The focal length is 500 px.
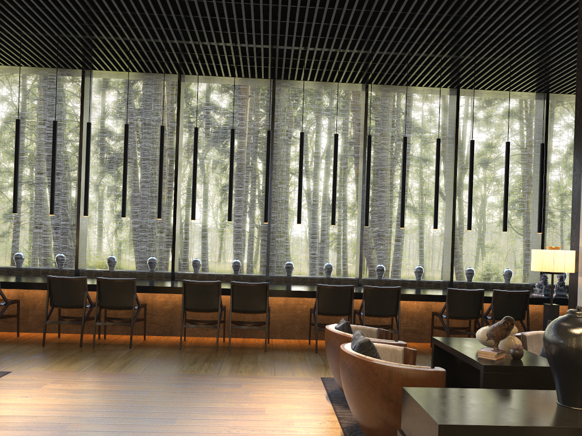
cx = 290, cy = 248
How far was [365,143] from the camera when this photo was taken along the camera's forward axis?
26.6 ft

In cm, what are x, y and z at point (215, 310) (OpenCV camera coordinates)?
(-92, 77, 611)

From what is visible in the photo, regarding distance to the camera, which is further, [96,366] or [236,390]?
[96,366]

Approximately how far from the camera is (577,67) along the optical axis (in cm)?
498

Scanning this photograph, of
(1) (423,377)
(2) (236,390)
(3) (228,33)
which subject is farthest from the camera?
(3) (228,33)

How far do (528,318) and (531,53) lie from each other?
3.53m

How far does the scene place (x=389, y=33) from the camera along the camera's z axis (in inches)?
265

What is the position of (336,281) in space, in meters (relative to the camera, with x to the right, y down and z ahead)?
(0.73, 0.54, 8.17)

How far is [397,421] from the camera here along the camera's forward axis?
9.84 ft

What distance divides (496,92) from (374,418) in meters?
6.95

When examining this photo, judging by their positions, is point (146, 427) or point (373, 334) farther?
point (373, 334)

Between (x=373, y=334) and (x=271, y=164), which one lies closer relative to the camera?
(x=373, y=334)

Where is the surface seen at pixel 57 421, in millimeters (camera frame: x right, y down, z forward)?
(-1612, 1199, 3468)

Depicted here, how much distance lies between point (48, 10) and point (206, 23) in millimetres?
1995

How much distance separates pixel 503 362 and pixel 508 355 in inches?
9.7

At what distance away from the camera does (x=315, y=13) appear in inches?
225

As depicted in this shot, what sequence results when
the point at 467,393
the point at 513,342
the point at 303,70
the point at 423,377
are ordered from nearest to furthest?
the point at 467,393
the point at 423,377
the point at 513,342
the point at 303,70

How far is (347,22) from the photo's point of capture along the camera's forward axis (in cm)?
597

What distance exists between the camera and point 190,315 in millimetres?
6797

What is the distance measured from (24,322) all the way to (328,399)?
4.61m

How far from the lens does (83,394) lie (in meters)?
4.09

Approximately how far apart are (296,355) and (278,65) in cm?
444

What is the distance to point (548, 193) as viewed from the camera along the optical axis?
70.9 feet
